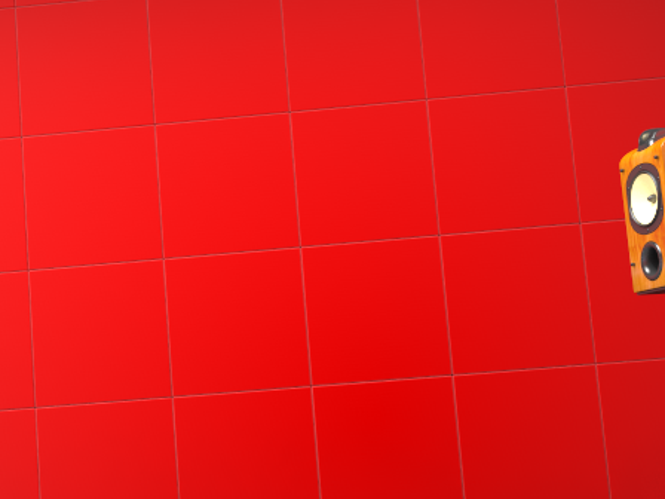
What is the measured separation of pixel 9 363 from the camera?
473cm

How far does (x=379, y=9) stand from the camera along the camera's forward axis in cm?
485

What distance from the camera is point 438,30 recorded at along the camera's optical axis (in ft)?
15.8

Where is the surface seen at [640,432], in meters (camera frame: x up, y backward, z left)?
(-0.64, -4.63, -1.07)

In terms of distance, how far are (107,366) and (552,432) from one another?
1.59 meters

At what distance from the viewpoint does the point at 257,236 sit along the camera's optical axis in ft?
15.6

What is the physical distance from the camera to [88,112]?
4.83 m

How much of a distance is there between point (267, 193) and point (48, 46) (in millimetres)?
1001

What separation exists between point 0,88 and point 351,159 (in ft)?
4.38

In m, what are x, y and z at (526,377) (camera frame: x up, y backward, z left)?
(-0.45, -4.66, -0.68)

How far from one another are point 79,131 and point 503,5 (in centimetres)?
163

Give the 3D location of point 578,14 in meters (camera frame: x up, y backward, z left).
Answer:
(0.85, -4.82, -0.89)

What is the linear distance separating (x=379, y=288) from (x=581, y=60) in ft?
3.62

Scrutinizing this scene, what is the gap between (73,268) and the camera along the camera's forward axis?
187 inches

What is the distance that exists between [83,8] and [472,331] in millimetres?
1871

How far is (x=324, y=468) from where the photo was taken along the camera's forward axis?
464cm

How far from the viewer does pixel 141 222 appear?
4.78m

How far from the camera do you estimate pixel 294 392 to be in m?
4.68
